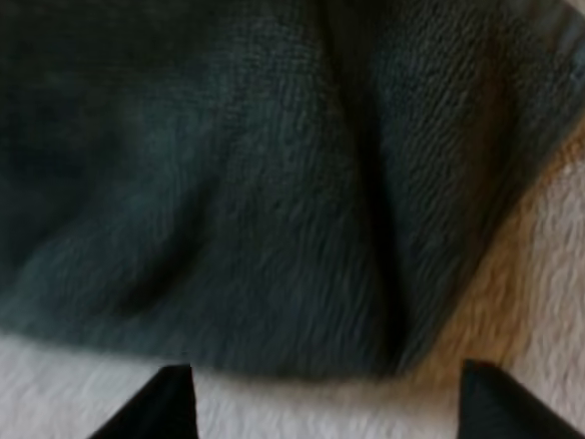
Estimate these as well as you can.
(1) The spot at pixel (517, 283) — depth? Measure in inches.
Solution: Estimated at 7 in.
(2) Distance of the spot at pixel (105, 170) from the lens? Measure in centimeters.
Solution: 19 cm or so.
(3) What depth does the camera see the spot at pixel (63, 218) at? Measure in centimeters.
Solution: Roughly 19 cm from the viewpoint.
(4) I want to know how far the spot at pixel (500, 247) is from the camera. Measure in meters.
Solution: It's roughly 0.17 m from the lens.
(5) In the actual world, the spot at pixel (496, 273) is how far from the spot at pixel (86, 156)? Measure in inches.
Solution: About 5 in apart.
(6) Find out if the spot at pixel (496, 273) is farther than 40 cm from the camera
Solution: no
